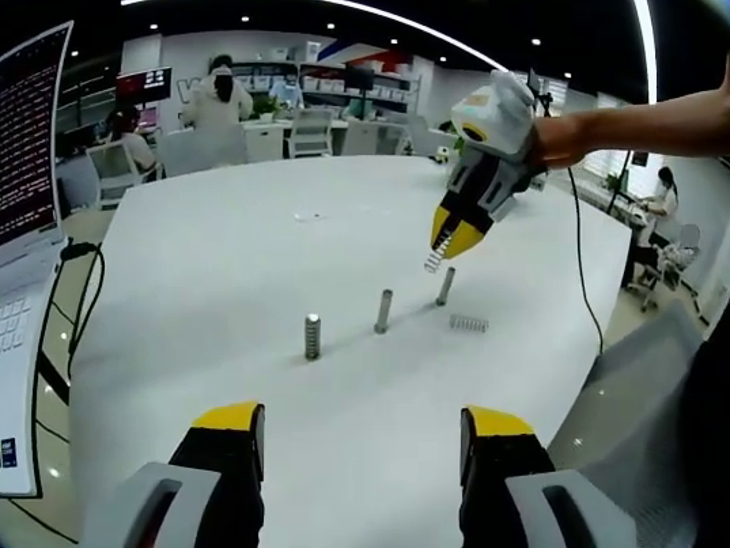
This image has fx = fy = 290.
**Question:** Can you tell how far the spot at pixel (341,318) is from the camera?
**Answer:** Approximately 36.0 cm.

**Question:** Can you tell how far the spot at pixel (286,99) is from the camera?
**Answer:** Approximately 370.6 cm.

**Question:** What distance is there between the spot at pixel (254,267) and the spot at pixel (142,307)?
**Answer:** Approximately 19.3 cm.

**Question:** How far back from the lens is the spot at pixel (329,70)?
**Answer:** Approximately 477.0 cm.

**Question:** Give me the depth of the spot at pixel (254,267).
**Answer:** Approximately 43.4 cm.

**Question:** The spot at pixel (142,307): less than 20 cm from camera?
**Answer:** No.

